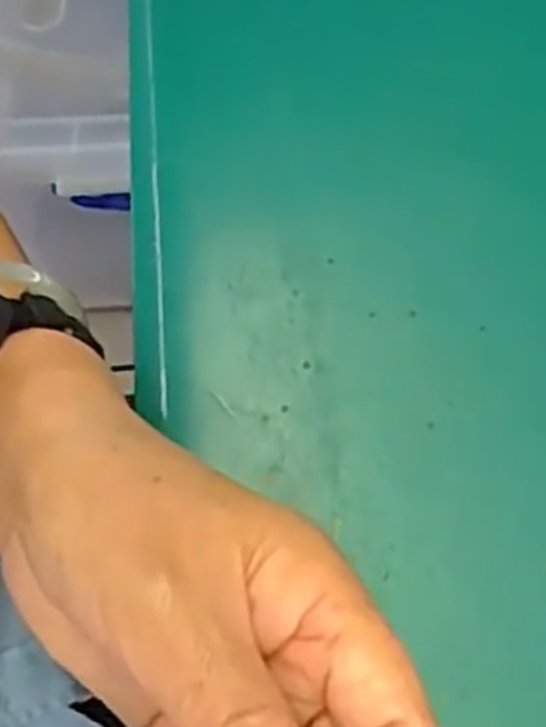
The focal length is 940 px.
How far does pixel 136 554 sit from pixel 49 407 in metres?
0.06

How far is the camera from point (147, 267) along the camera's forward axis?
321mm

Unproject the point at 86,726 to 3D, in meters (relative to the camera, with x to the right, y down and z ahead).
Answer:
(-0.081, 0.153, 0.445)

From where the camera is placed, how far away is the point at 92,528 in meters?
0.23

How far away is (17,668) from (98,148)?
0.43 metres

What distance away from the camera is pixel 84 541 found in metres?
0.22

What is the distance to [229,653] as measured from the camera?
0.21 metres

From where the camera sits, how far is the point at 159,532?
0.728ft

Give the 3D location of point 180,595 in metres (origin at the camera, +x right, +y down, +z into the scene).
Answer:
(-0.020, 0.048, 0.215)

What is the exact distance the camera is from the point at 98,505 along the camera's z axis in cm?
22.7

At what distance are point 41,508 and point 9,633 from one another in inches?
8.13

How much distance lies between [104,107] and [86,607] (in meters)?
0.59

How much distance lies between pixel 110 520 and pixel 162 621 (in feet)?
0.08

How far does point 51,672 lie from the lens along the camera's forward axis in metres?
0.43

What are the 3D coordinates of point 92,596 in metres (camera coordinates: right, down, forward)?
(-0.039, 0.049, 0.219)

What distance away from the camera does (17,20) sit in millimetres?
799

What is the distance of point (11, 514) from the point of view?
252 mm
